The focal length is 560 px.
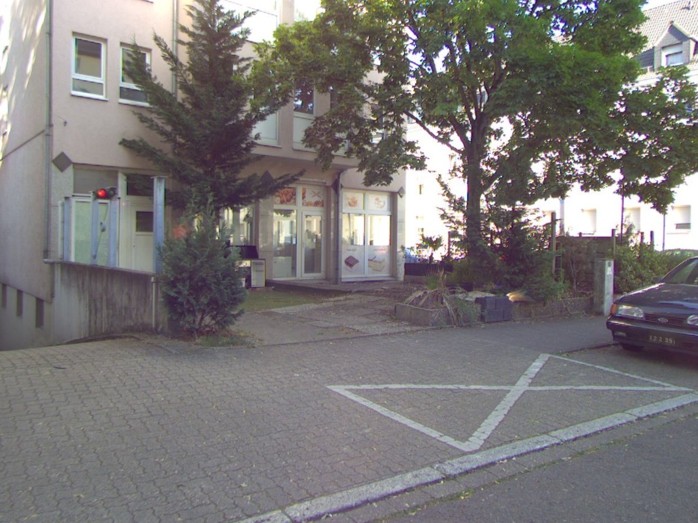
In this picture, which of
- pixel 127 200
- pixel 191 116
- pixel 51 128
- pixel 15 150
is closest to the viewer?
pixel 191 116

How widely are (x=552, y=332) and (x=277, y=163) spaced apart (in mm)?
10205

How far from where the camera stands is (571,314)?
11409 millimetres

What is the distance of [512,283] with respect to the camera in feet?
36.4

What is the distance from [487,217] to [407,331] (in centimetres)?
364

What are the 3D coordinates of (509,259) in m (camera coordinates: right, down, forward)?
(3.06, -0.04, 11.06)

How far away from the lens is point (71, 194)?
42.8ft

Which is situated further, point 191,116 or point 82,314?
point 191,116

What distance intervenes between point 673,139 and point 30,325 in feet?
52.6

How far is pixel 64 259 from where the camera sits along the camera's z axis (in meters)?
12.3

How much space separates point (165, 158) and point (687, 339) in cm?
997

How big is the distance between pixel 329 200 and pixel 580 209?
77.3ft

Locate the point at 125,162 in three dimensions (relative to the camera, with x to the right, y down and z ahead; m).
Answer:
(-5.70, -2.41, 13.88)

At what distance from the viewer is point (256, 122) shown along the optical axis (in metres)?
15.4

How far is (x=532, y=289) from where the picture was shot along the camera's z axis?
10596 mm

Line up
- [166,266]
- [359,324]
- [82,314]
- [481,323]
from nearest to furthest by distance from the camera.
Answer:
[166,266] < [359,324] < [481,323] < [82,314]

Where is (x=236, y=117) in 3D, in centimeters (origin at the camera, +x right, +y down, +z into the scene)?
(-306, -376, 1497)

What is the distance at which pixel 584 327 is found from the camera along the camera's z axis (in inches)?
387

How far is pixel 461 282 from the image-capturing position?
967cm

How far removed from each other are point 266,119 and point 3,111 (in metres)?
9.56

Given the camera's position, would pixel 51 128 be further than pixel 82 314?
Yes

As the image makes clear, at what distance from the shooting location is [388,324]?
9317 mm

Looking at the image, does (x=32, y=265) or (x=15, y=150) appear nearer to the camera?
(x=32, y=265)
